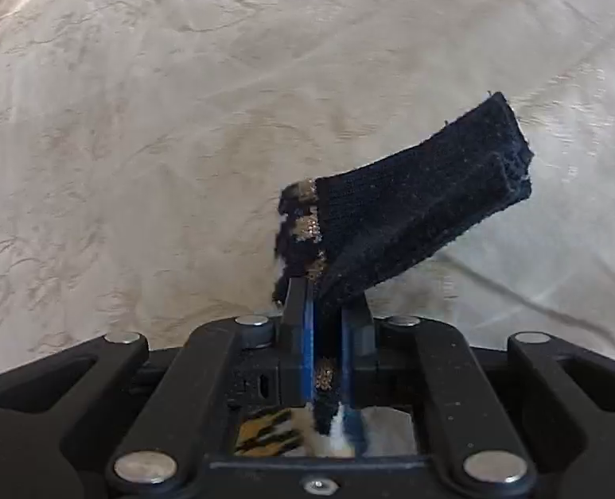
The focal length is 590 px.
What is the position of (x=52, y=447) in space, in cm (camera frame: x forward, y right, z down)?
(6.1, -2.9, 2.4)

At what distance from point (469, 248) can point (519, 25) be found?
0.104 metres

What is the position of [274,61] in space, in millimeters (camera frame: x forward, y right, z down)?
(384, -23, -126)

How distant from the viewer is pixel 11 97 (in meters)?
0.567

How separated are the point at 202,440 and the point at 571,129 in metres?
0.169

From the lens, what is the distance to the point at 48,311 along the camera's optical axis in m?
0.397

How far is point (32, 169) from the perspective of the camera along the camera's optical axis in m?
0.483

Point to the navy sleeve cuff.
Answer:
(421, 193)

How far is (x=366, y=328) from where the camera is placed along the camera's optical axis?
0.360 feet

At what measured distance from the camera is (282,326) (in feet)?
0.374

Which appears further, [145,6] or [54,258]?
[145,6]

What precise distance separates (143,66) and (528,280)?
394mm

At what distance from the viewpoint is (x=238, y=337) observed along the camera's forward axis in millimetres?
102

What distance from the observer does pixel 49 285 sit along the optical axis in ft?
1.336

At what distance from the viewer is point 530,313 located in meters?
0.170

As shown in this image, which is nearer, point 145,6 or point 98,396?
point 98,396

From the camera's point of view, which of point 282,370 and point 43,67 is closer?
point 282,370

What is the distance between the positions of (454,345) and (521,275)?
0.303 feet
